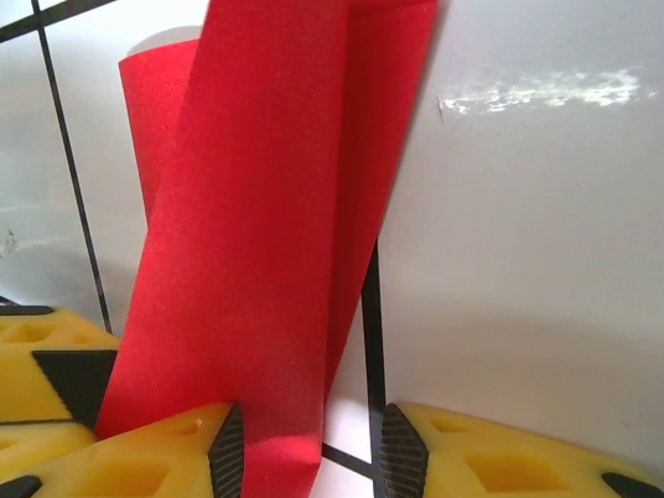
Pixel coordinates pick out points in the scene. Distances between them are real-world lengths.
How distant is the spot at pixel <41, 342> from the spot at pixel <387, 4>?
10.1 cm
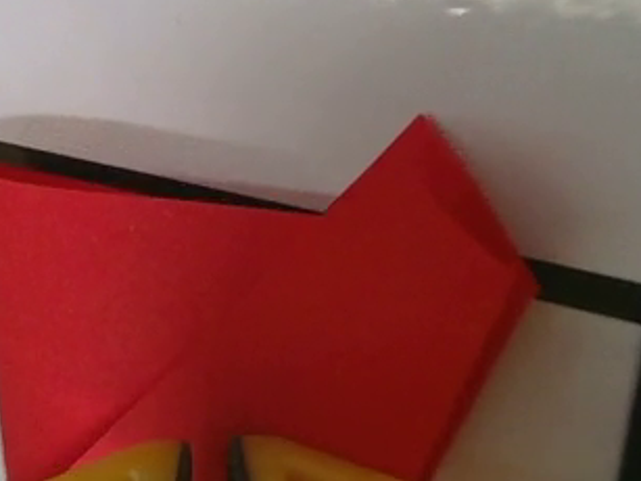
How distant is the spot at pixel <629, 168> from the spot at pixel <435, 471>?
3.9 cm
